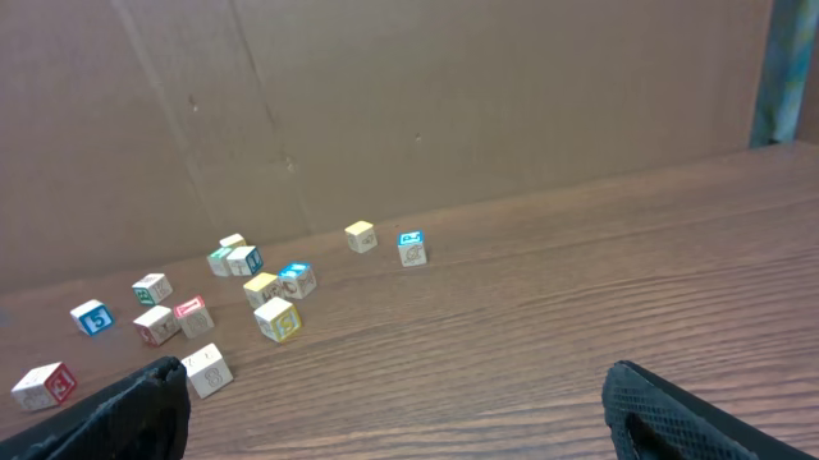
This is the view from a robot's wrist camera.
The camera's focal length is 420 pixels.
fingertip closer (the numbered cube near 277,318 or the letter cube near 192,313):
the numbered cube
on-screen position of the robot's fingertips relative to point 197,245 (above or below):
below
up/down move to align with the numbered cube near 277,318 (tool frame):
down: 17.9 cm
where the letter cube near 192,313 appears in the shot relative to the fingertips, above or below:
above
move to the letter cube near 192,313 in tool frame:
left: 23.5 cm, then down: 20.1 cm, then forward: 29.8 cm
